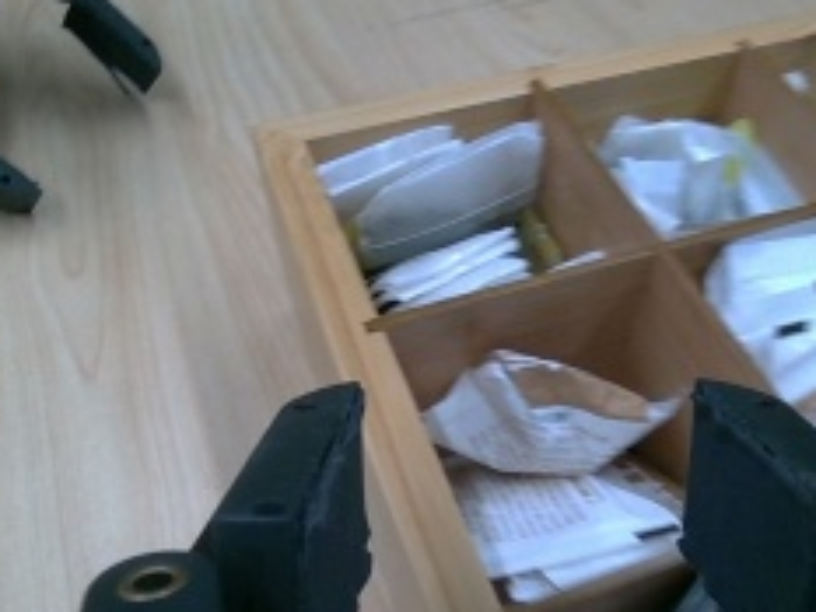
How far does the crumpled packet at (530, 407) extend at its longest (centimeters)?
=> 4.7 centimeters.
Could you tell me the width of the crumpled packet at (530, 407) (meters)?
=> 0.027 meters.
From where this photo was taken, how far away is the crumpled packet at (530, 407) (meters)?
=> 0.179 meters.
